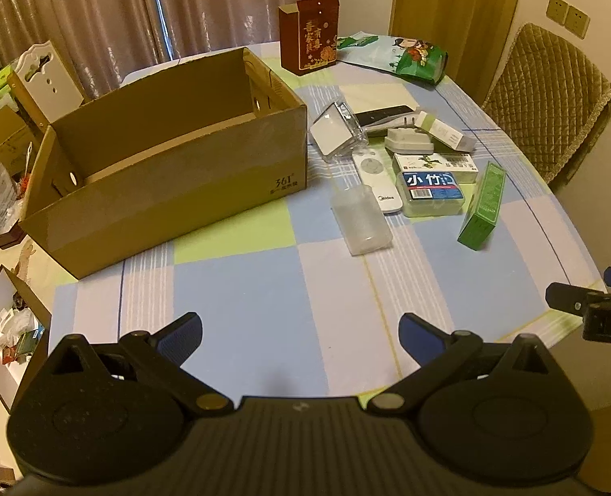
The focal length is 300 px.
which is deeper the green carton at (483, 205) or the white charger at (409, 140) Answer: white charger
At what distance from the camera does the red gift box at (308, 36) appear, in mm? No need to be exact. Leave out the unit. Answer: 479
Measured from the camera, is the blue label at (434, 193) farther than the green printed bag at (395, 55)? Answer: no
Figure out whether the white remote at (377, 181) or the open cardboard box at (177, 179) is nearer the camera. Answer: open cardboard box
